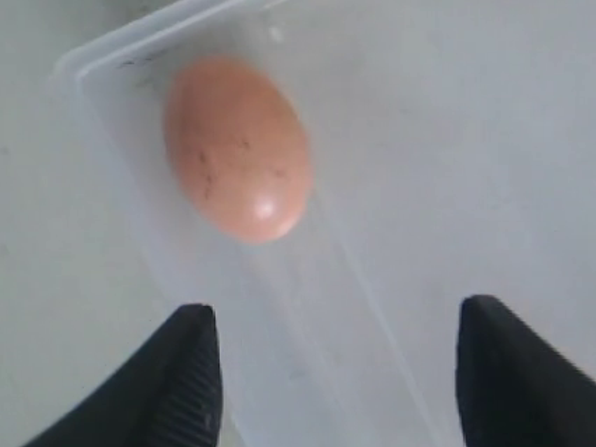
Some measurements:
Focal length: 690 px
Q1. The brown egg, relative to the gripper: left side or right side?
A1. Left.

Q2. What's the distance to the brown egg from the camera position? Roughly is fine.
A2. 19 cm.

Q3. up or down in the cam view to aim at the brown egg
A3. Up.

